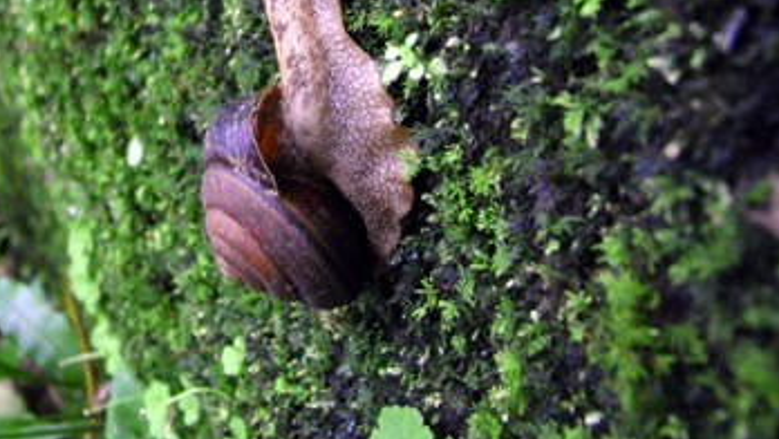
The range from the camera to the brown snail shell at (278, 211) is 20 centimeters.
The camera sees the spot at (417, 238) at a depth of 20 centimeters.
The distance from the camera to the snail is 21 centimeters.
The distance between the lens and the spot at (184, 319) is 26 centimeters.
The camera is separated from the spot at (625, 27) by 17 centimeters.
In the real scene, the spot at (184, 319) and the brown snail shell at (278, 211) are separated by 6 centimeters, point to point.
